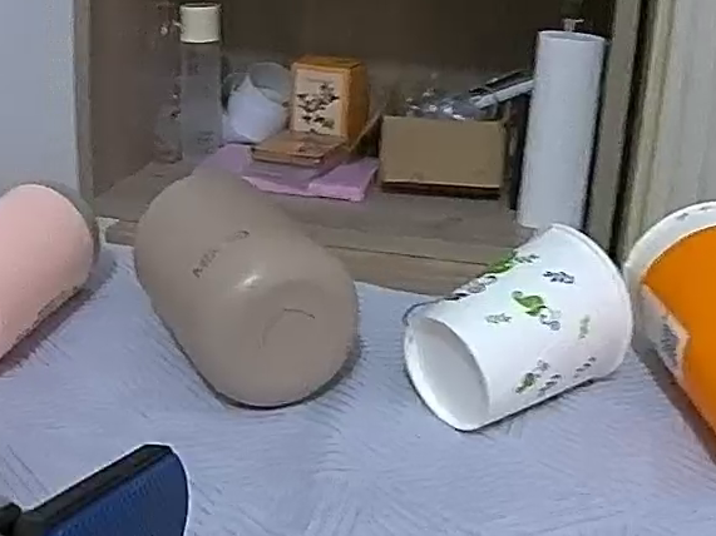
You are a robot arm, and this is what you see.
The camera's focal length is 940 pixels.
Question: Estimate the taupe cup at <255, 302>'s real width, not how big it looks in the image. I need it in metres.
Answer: 0.071 m.

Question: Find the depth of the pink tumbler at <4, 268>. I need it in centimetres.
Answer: 37.5 cm.

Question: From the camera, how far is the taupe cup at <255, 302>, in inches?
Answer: 14.1 in.

